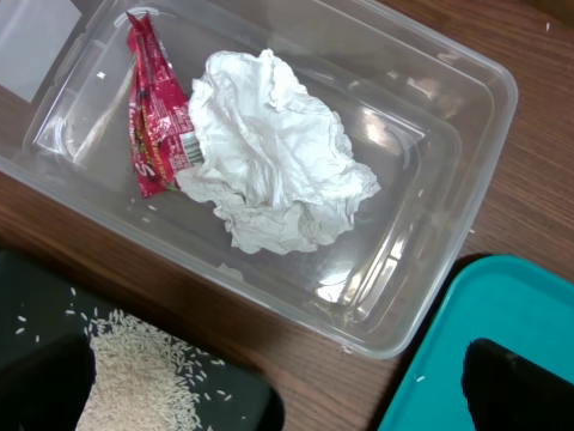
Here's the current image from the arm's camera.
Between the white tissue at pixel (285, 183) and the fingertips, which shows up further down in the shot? The fingertips.
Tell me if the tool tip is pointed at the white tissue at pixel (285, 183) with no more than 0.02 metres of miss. No.
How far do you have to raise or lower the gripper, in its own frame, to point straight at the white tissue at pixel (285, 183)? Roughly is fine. 0.03 metres down.
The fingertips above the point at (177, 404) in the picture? Yes.
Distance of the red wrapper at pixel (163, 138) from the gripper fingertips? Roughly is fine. 0.24 metres.
